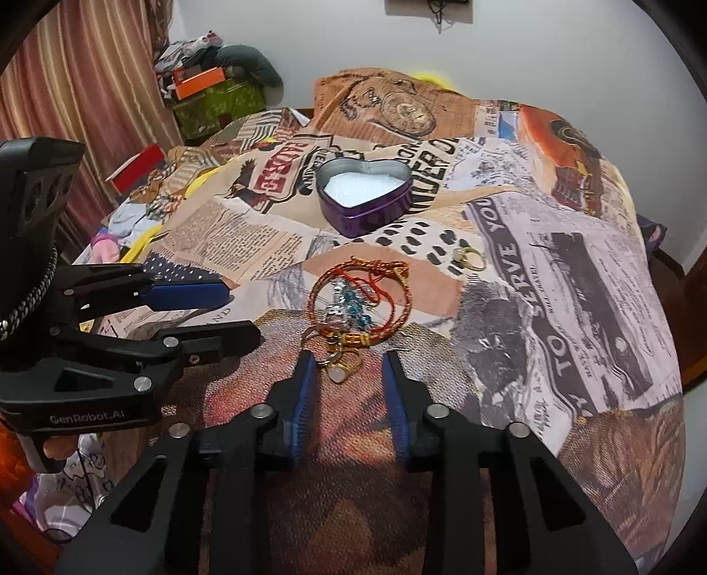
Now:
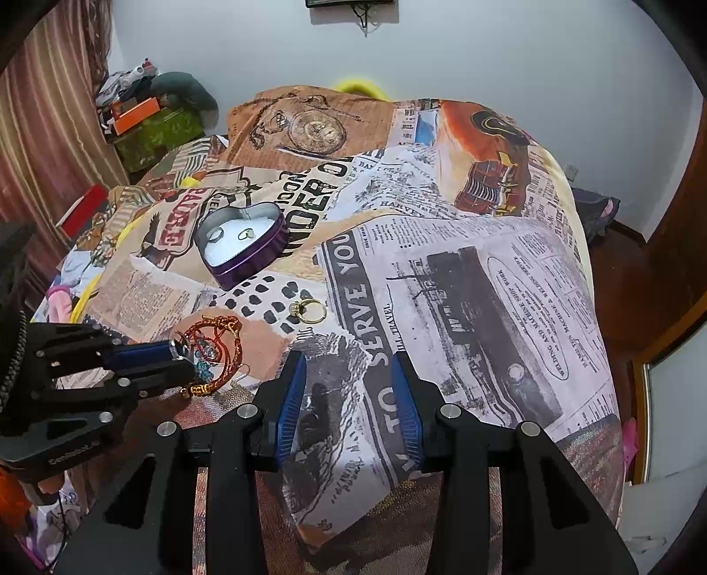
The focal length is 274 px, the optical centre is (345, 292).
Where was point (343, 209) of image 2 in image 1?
[463, 182]
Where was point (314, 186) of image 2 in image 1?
[428, 157]
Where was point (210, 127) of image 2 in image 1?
[273, 104]
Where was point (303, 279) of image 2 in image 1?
[459, 230]
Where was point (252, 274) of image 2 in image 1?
[380, 224]
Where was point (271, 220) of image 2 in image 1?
[395, 178]
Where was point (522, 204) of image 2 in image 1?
[599, 210]
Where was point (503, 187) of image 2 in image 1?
[583, 193]
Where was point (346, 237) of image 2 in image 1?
[487, 201]
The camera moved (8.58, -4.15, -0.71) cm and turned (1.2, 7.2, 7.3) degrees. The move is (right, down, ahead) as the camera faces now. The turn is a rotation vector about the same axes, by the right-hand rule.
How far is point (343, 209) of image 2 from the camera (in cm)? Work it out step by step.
Match in image 1: (463, 182)
Lens distortion: too large to triangulate
Depth by eye: about 30.3 cm
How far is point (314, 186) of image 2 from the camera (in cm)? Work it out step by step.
Match in image 1: (428, 157)
Lens distortion: too large to triangulate
Depth by eye: about 33.6 cm
